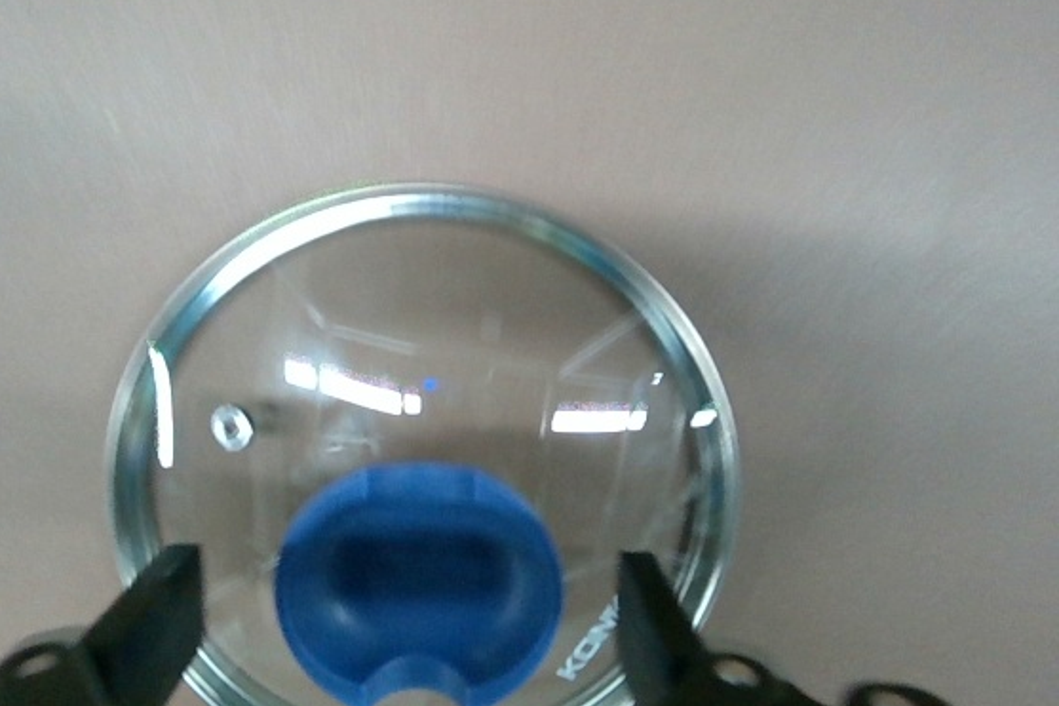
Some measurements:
> Depth estimate for the blue knob @ column 413, row 587, please. Give it in inches. No need to be exact.
Estimated at 6 inches.
> How about the blue knob @ column 413, row 587, does it exceed 1.4 inches across?
Yes.
